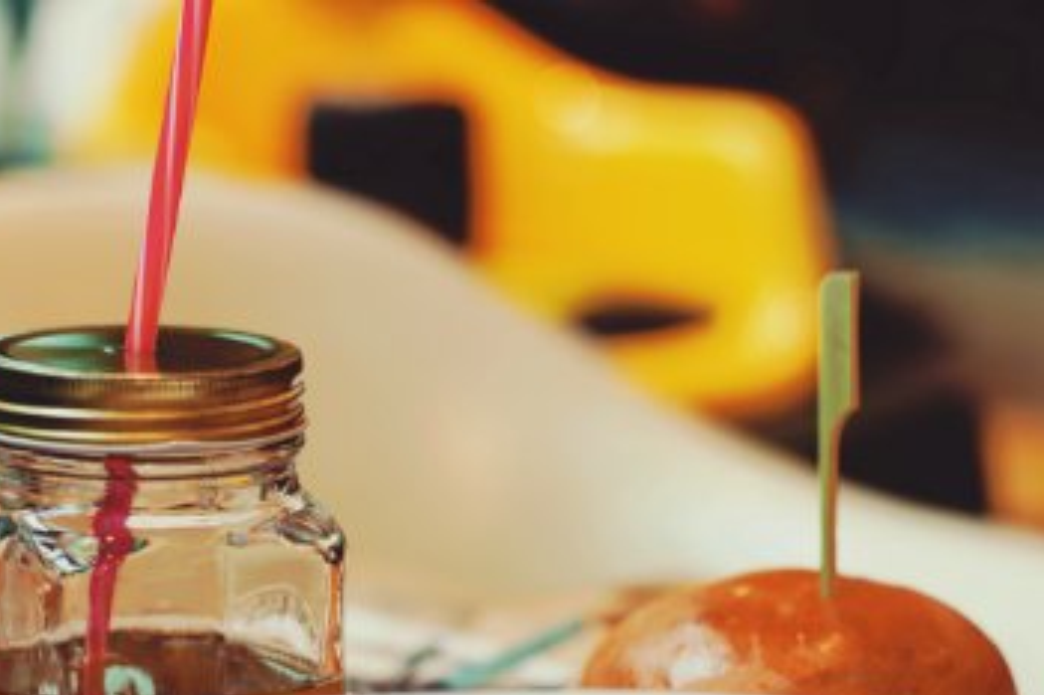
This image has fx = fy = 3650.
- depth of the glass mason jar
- 0.792 m
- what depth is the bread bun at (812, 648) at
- 0.769 m
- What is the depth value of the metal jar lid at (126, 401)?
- 0.754 m
